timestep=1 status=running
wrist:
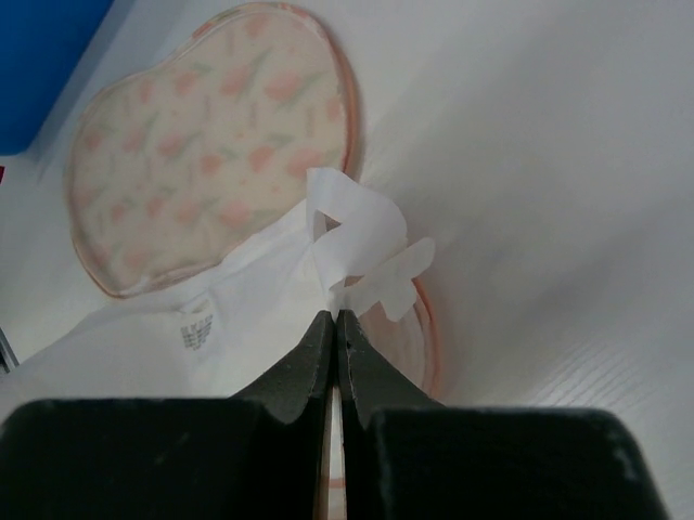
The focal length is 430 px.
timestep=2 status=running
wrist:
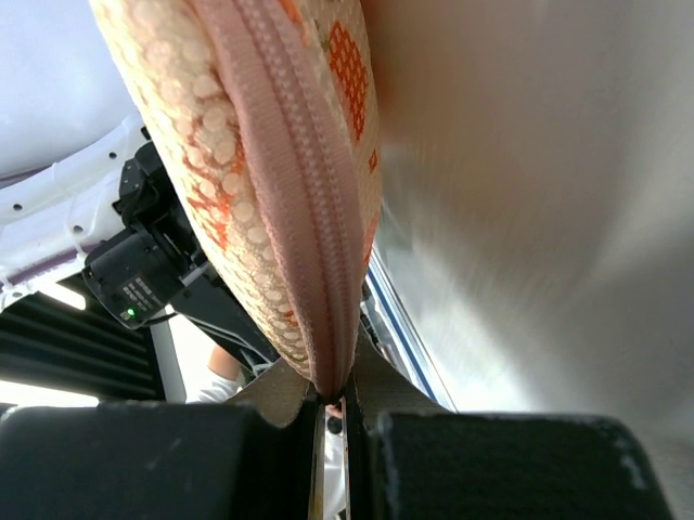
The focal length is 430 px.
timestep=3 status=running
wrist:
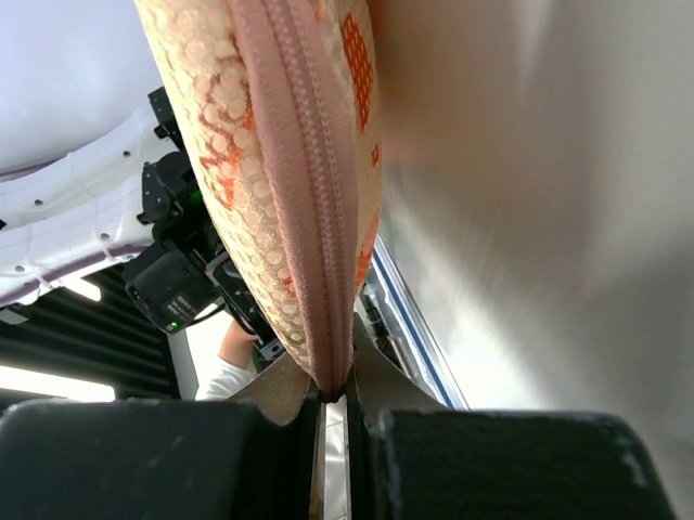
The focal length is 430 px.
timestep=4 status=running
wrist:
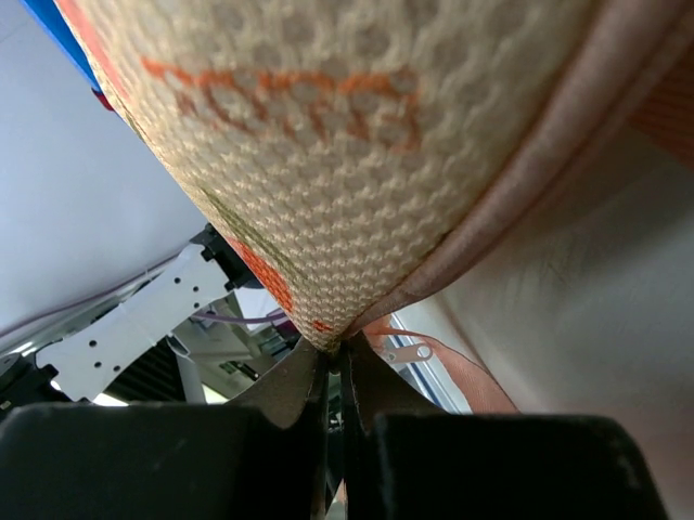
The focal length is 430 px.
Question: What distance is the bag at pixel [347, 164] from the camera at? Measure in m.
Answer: I'd say 0.061m.

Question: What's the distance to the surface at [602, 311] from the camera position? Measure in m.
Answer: It's roughly 0.086m from the lens.

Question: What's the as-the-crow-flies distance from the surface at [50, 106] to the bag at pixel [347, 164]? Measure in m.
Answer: It's about 0.740m.

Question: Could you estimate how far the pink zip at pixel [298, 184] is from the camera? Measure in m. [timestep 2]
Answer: Roughly 0.069m.

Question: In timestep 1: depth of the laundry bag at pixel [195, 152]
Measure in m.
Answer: Depth: 0.353m.

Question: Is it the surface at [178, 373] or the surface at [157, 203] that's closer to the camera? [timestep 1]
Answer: Looks like the surface at [178, 373].

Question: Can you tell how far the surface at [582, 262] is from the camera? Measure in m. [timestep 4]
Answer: Looks like 0.085m.

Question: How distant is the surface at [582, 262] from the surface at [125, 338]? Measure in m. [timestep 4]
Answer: 0.453m or so.

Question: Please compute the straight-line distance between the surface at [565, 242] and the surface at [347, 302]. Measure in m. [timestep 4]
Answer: ~0.046m

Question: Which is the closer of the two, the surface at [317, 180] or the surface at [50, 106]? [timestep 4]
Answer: That would be the surface at [317, 180].

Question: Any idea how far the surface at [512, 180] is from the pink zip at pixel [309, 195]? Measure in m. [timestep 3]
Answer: 0.043m

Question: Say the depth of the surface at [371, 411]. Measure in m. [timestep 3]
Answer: Its depth is about 0.069m.

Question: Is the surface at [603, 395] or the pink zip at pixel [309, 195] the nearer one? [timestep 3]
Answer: The pink zip at pixel [309, 195] is the nearer one.

